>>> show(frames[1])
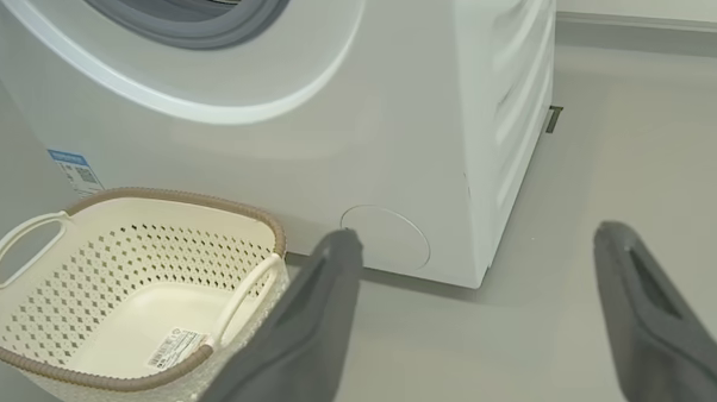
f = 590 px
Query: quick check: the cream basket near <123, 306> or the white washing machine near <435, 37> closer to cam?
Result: The white washing machine
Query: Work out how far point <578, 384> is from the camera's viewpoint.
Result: Approximately 58.5 cm
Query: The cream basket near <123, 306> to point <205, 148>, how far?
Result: Approximately 23.8 cm
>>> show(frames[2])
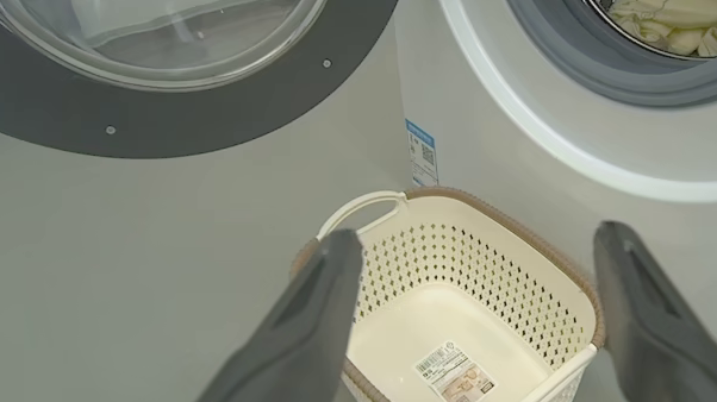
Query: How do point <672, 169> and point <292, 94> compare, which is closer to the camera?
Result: Point <672, 169>
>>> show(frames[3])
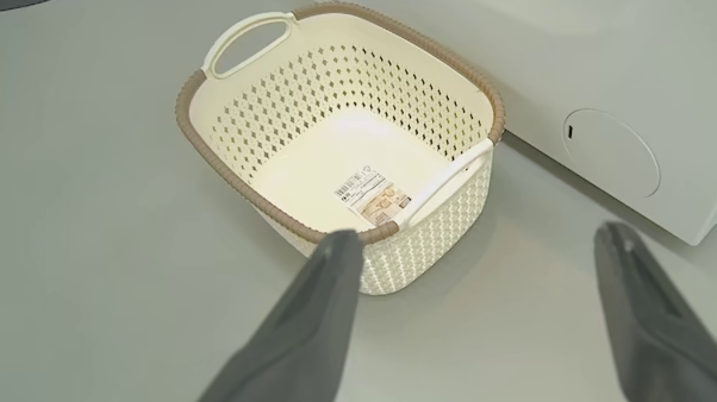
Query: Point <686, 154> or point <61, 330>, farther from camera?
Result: Point <61, 330>
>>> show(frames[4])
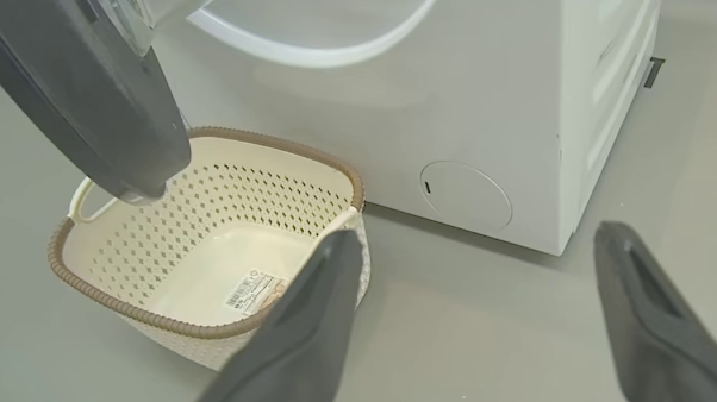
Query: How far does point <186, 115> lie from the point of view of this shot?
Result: Approximately 82.1 cm
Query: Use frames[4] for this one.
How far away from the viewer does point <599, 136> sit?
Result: Approximately 59.7 cm
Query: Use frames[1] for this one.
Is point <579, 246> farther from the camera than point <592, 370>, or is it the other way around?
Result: Point <579, 246>
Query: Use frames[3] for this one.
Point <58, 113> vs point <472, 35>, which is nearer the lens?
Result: Point <472, 35>
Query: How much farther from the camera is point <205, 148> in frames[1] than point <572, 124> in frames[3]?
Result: 16.7 cm
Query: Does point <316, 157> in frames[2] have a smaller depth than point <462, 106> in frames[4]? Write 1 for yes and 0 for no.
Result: 0
